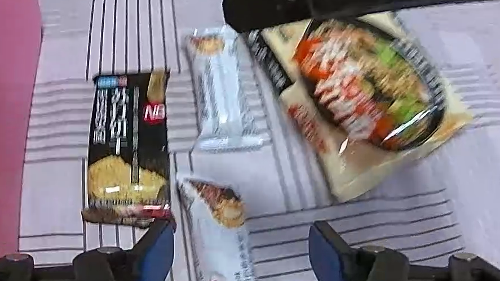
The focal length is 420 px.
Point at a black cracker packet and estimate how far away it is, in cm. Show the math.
Pixel: (129, 141)
Endpoints: (88, 148), (167, 147)
Apparent span = sqrt((167 - 88)^2 + (148 - 147)^2) = 79 px
True span: about 5.3 cm
Distance from the camera = focal length * true span / apparent span = 420 * 5.3 / 79 = 28.2 cm
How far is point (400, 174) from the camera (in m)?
0.29
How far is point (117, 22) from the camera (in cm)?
34.5
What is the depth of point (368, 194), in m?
0.28
